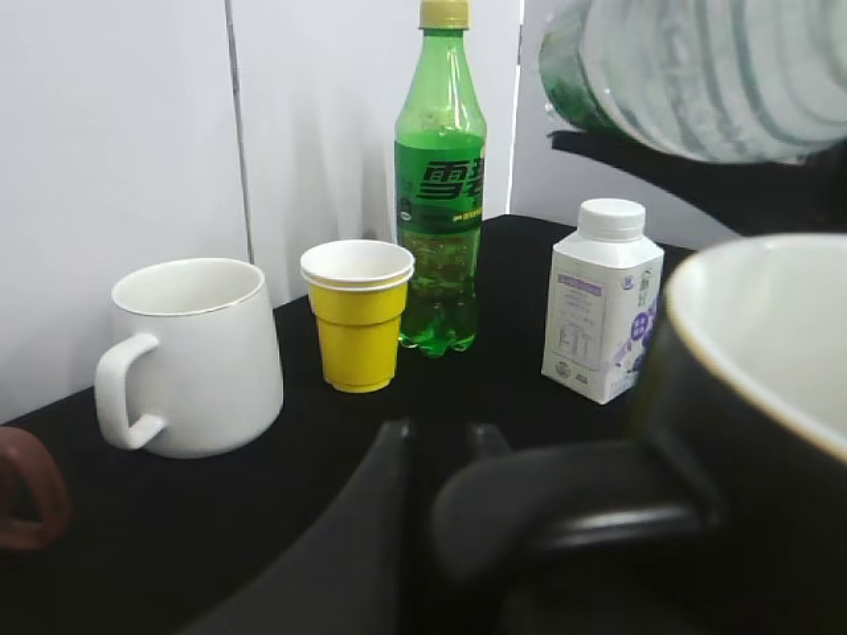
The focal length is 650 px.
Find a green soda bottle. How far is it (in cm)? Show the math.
Pixel: (440, 148)
Edges: (396, 178), (482, 178)
Span in pixels = 482 - 396 = 86 px
Physical span: about 5.8 cm
Depth = focal length * physical span / span in pixels = 650 * 5.8 / 86 = 43.8 cm
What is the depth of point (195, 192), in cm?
45.7
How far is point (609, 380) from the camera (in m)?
0.408
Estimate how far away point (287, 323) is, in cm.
51.7
